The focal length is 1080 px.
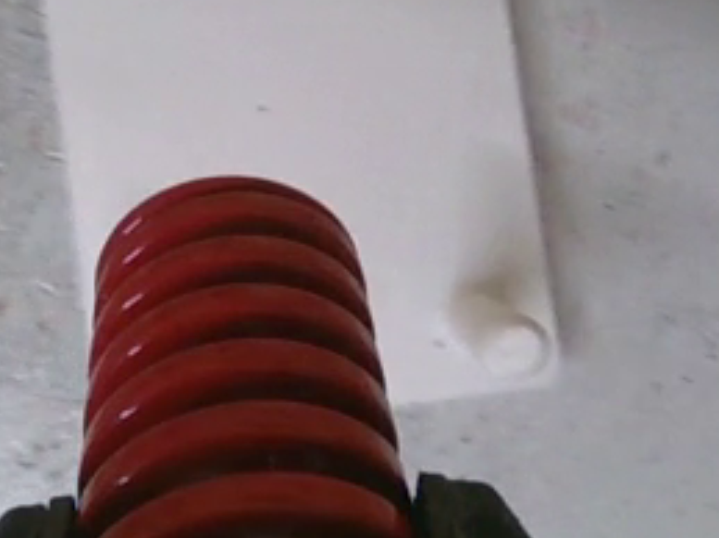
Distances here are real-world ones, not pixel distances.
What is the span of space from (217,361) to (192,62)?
19.3cm

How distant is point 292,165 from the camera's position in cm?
27.8

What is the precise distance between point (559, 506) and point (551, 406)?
0.027 metres

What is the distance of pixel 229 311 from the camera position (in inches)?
3.94

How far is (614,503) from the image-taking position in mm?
302

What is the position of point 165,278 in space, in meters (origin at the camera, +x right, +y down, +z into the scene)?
(-0.019, 0.001, 0.106)

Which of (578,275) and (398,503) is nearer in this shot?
(398,503)

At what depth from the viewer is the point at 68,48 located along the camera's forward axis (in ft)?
0.896

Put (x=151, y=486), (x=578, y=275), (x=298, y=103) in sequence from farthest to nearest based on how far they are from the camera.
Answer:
(x=578, y=275)
(x=298, y=103)
(x=151, y=486)

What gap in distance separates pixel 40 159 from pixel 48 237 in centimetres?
2.2

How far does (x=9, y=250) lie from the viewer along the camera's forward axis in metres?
0.291

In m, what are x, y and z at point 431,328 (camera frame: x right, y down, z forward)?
(0.018, 0.015, 0.281)

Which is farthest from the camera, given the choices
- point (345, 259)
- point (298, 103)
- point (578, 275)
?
point (578, 275)

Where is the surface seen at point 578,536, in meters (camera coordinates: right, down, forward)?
(0.057, 0.070, 0.302)

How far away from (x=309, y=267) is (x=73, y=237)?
19.7 centimetres

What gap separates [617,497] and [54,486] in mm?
152

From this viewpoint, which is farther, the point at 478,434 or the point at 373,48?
the point at 478,434

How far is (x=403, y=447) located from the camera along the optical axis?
0.299 metres

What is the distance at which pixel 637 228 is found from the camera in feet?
0.977

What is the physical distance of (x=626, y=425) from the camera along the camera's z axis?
0.988ft

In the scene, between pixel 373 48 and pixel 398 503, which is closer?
pixel 398 503

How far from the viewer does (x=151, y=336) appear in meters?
0.100

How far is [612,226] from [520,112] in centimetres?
4.1
